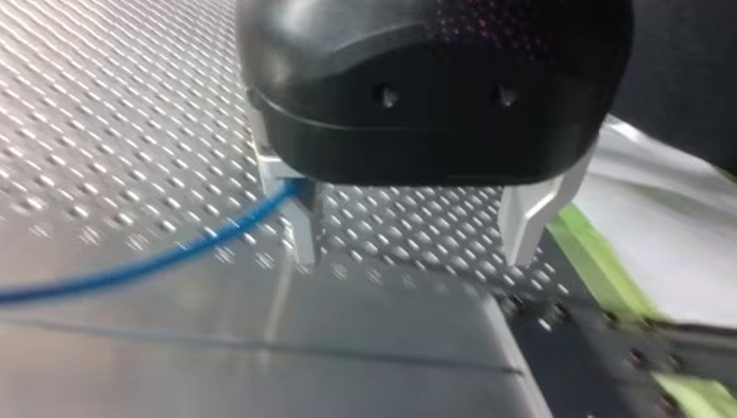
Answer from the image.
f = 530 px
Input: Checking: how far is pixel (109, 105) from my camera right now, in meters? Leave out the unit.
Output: 0.346
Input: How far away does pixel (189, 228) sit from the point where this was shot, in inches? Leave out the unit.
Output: 10.8
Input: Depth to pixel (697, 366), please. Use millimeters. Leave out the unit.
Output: 317
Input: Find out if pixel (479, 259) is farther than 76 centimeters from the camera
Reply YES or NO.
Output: NO.
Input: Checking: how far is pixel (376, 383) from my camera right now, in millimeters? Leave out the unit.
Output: 229
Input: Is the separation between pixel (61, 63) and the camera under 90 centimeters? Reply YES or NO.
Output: YES.
